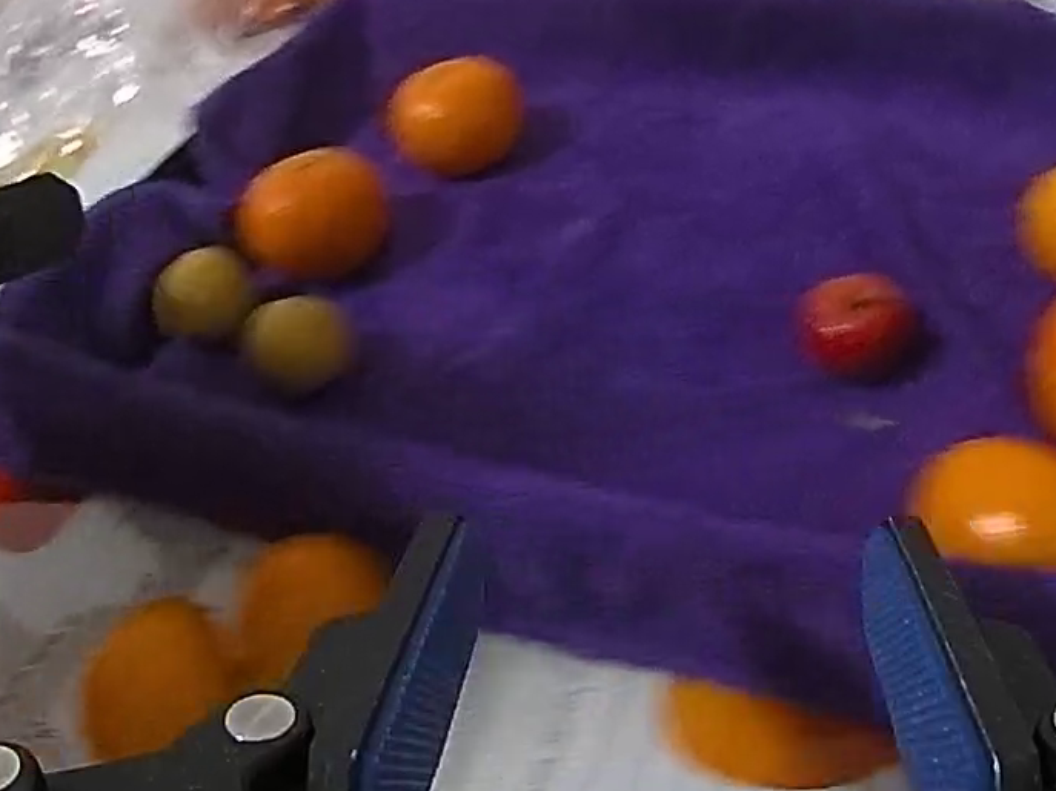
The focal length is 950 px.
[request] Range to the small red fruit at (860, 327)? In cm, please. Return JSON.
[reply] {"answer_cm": 20.0}
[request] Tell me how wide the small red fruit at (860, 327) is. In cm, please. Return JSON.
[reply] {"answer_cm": 2.7}
